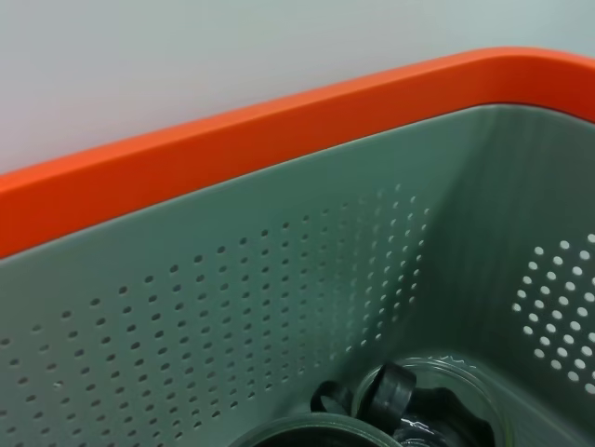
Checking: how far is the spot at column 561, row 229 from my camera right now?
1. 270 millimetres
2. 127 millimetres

1. 270 millimetres

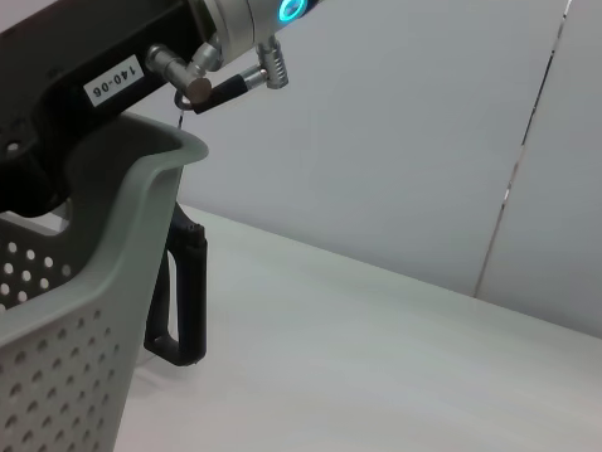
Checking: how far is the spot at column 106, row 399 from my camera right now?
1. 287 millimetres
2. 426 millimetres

1. 287 millimetres

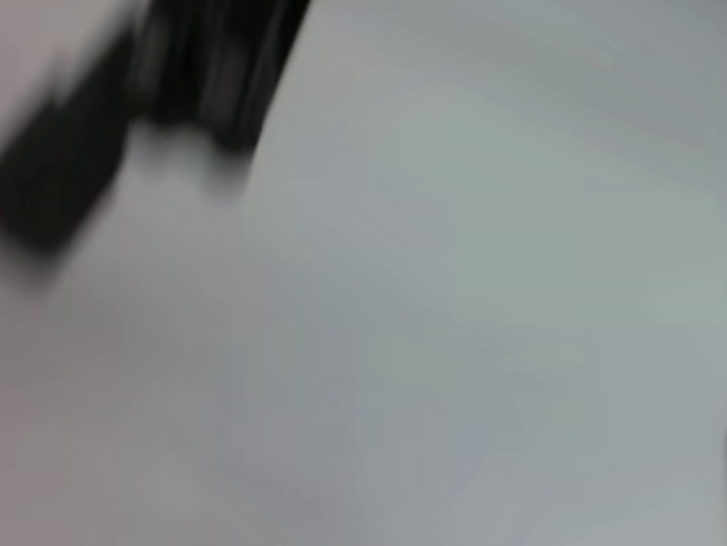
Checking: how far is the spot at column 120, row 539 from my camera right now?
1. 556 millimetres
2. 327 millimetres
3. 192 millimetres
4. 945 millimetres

2. 327 millimetres

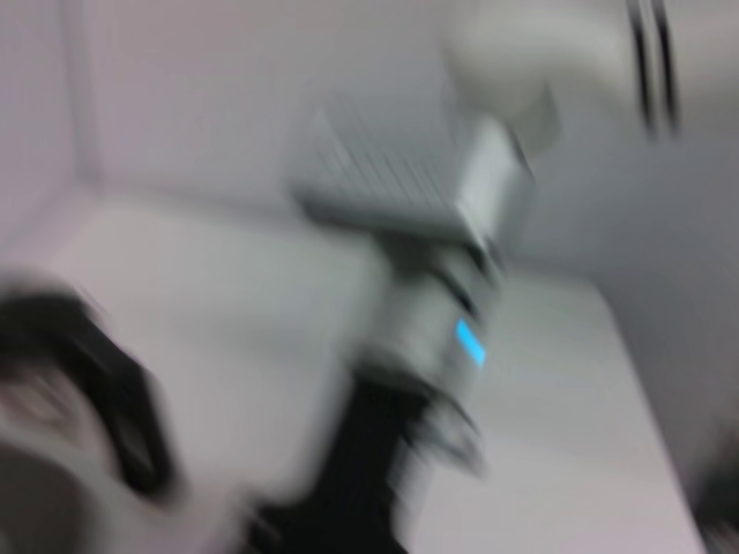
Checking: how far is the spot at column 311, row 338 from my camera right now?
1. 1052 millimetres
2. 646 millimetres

2. 646 millimetres

